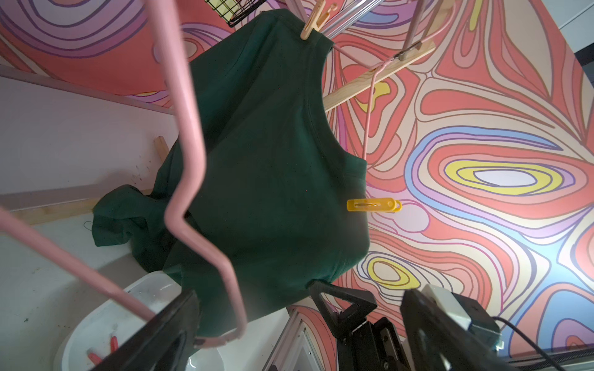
<question>What's the fingertip-to-target distance if the target is the dark green t-shirt at (273, 161)? Reply in plain English.</question>
<answer>Measured from the fingertips, the dark green t-shirt at (273, 161) is 22.8 cm away.</answer>
<question>What's the fingertip-to-target distance if the target is the yellow clothespin at (375, 204)? Reply in plain English.</question>
<answer>Measured from the fingertips, the yellow clothespin at (375, 204) is 15.1 cm away.</answer>
